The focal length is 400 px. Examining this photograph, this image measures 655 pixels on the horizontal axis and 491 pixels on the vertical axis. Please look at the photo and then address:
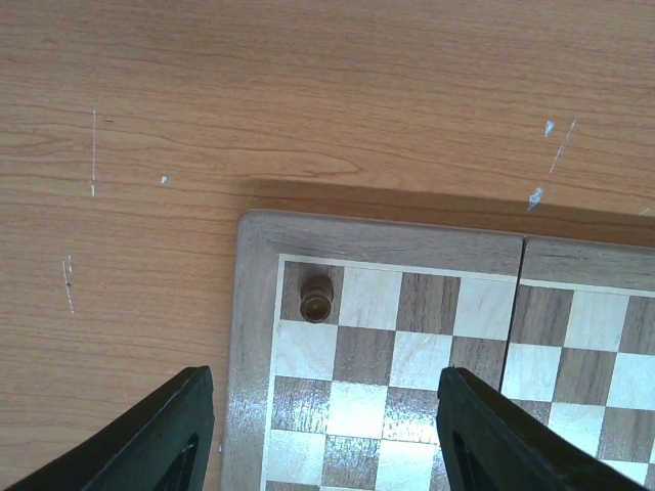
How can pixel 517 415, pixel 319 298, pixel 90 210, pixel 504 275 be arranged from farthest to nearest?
pixel 90 210 > pixel 504 275 > pixel 319 298 > pixel 517 415

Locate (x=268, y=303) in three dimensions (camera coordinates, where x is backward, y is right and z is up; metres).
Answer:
(-0.204, -0.028, -0.028)

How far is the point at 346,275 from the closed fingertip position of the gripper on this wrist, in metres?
0.109

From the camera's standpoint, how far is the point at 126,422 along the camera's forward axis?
0.214 feet

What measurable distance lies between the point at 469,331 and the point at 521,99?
127 millimetres

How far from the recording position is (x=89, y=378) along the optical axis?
236mm

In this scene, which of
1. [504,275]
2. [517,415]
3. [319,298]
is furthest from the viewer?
[504,275]

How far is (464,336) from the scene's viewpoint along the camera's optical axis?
0.205 m

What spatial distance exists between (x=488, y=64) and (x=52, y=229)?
257 millimetres

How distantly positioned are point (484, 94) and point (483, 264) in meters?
0.092

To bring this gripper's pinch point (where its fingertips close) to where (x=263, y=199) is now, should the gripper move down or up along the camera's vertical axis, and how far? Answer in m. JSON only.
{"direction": "up", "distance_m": 0.061}

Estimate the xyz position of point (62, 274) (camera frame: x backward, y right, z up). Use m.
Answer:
(-0.227, -0.149, -0.016)

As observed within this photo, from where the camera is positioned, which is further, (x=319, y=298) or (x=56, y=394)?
(x=56, y=394)

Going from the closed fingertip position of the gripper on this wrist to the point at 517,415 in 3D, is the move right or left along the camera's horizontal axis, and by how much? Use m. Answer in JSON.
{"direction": "right", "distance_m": 0.032}

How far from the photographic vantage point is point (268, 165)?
0.219 meters

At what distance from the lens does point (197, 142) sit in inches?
8.56

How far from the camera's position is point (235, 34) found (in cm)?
21.0

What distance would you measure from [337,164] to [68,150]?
0.148 meters

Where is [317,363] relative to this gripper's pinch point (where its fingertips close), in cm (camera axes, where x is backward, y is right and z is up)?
(-11.3, -0.4, -2.6)

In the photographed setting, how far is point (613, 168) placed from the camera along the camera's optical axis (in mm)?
219

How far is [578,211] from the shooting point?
222mm

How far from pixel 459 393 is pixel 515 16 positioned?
0.691ft

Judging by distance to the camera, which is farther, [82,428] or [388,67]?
[82,428]

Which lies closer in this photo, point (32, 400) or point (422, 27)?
point (422, 27)

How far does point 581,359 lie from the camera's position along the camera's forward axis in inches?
8.16

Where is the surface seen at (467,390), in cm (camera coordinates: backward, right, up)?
(-7.7, 2.8, -2.8)

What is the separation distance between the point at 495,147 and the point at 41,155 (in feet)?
0.819
